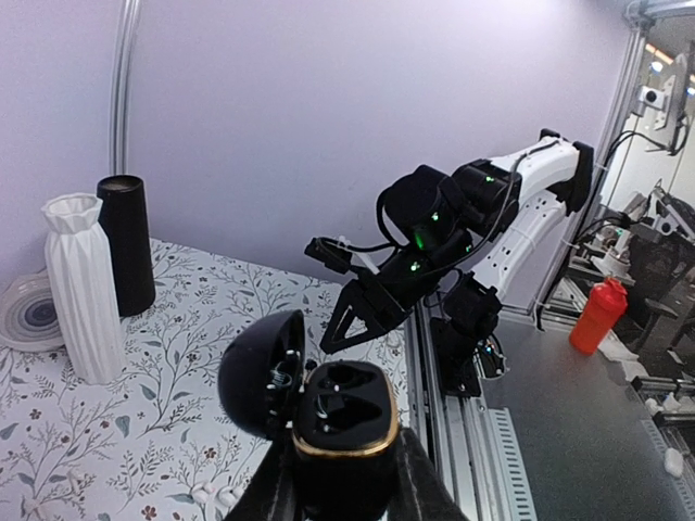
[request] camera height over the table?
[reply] approximately 39.3 cm
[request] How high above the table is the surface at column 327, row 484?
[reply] approximately 32.1 cm
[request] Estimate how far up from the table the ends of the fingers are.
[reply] approximately 30.6 cm
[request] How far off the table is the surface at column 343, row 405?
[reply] approximately 32.8 cm
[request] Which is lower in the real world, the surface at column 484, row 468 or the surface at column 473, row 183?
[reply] the surface at column 484, row 468
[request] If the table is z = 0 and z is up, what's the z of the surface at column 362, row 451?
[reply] approximately 33.2 cm
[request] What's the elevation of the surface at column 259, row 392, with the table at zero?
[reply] approximately 33.3 cm
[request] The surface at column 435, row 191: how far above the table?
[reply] approximately 31.2 cm
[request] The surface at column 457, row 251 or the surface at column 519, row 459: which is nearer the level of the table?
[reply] the surface at column 519, row 459
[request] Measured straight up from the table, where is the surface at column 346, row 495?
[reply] approximately 31.8 cm
